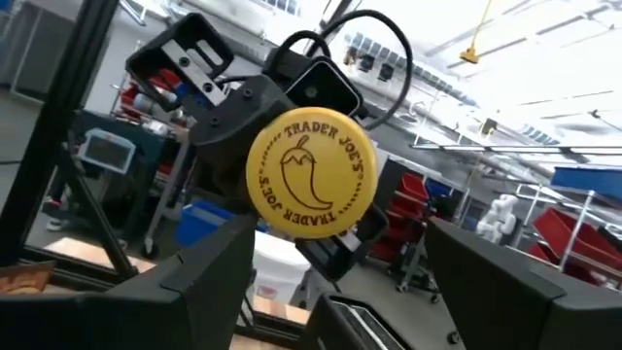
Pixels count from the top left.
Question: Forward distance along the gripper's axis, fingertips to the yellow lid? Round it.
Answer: 1cm

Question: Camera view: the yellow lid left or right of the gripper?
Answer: Left

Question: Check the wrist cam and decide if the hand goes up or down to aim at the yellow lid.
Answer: Up

